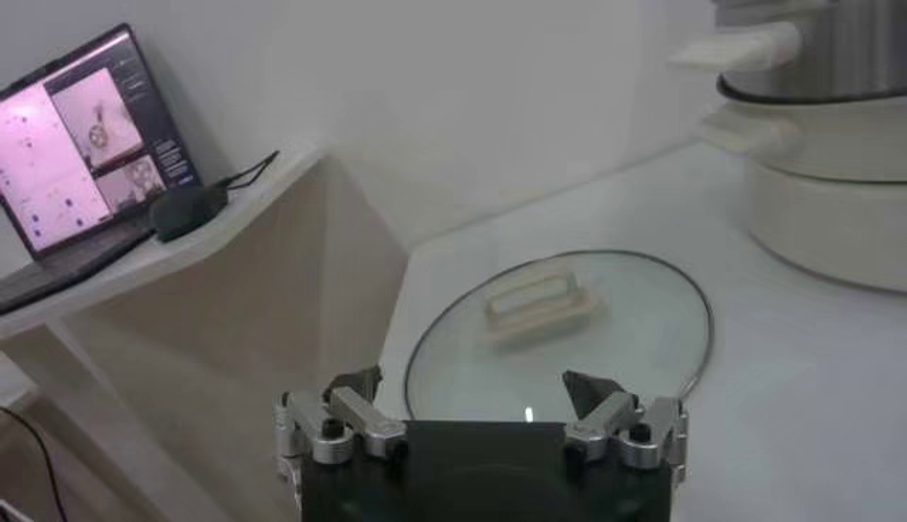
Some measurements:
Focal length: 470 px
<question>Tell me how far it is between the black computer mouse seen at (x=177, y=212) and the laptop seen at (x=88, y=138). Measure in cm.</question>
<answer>35 cm</answer>
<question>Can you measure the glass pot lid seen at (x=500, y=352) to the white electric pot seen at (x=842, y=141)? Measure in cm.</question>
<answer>30 cm</answer>
